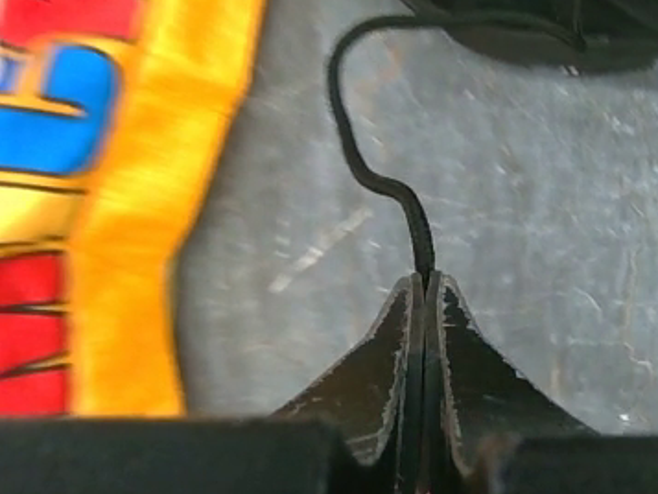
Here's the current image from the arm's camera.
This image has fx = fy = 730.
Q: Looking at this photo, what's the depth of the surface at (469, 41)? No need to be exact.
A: Maybe 33 centimeters.
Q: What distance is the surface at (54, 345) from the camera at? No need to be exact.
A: 34 centimeters, roughly.
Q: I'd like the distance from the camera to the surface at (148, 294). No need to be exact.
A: Close to 37 centimeters.
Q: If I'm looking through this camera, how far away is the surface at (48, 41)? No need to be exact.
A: Somewhere near 32 centimeters.
